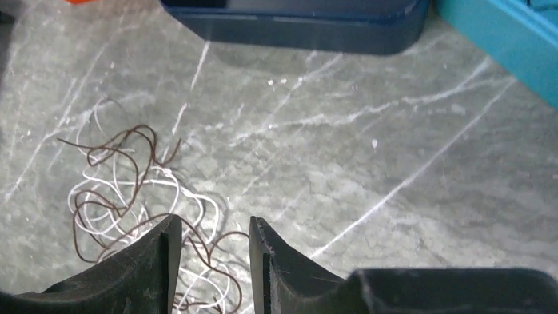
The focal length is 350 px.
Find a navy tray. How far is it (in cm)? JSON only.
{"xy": [348, 21], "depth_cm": 20.3}
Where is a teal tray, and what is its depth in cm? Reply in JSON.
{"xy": [512, 29], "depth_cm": 17.7}
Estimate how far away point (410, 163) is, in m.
0.235
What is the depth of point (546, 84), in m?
0.191
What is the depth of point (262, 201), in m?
0.280
